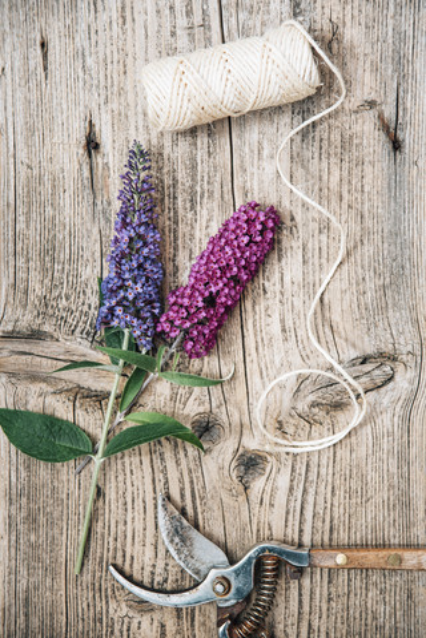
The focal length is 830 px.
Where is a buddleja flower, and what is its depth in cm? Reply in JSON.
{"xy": [133, 257], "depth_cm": 49.6}
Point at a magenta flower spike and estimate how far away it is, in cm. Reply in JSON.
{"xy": [218, 278], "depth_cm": 49.6}
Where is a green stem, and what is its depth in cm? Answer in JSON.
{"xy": [100, 460], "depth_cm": 51.4}
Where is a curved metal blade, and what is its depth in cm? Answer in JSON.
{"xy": [169, 598], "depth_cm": 50.9}
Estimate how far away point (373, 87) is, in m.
0.517
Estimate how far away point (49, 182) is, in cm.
54.1
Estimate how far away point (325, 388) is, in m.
0.519
